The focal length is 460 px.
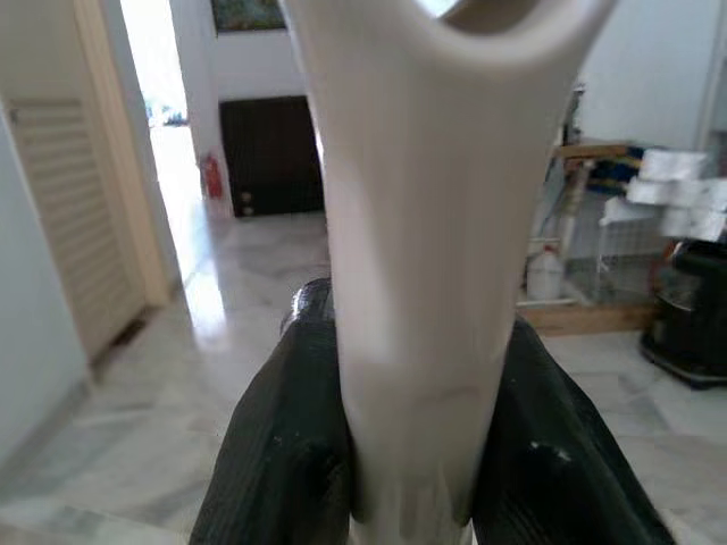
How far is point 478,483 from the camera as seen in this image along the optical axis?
6.5cm

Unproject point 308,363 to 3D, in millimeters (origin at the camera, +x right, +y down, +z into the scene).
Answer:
(-8, 13, 64)

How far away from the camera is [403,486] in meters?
0.064

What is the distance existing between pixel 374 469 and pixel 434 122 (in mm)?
46

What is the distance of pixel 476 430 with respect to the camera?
0.060 m

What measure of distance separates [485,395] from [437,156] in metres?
0.031

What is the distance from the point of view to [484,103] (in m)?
0.055

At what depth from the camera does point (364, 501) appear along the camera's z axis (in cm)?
6.8

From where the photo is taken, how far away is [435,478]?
0.063m

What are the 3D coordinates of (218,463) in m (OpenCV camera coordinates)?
(-0.019, 0.024, 0.057)

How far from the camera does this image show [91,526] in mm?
986

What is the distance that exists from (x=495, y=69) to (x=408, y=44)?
0.035 feet

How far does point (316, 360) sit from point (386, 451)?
15mm

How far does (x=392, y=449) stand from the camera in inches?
2.38

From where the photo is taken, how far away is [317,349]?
2.60 inches

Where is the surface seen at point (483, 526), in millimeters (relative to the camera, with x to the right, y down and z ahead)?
(16, 36, 65)
